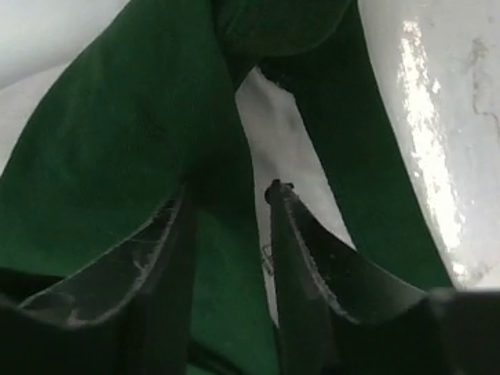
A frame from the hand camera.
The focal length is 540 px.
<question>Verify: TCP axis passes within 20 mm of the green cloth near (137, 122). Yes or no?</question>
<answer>no</answer>
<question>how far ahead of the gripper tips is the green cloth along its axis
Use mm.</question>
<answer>About 9 mm.</answer>
